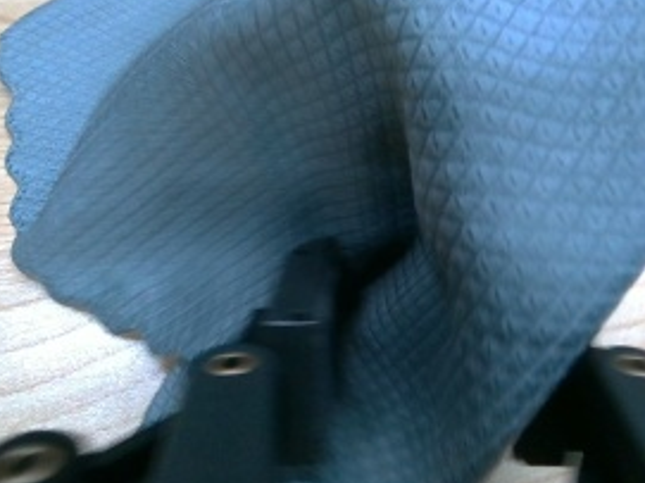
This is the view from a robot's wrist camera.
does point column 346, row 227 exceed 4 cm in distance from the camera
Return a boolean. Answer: True
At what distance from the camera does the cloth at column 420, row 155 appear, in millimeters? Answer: 69
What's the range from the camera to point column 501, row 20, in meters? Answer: 0.07
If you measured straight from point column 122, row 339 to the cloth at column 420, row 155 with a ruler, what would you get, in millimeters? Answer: 68
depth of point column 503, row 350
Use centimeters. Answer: 7
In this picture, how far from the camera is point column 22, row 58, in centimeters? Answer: 13
